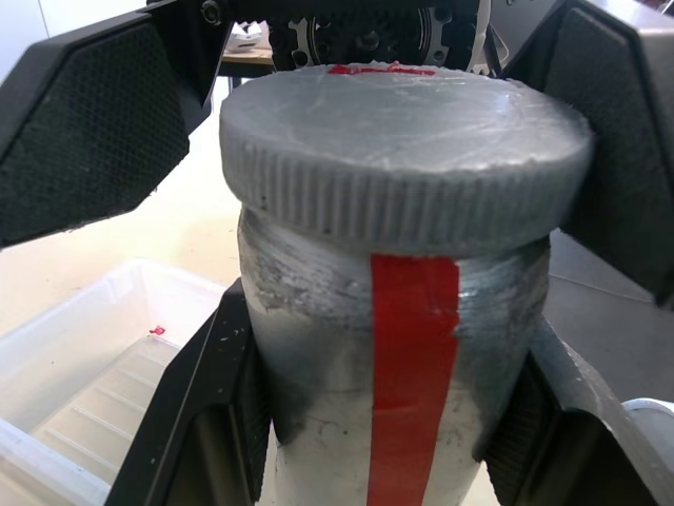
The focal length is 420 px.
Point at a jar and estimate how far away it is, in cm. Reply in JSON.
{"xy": [405, 359], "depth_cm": 5.5}
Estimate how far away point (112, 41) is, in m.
0.06
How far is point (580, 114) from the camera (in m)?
0.06
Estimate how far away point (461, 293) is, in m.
0.05
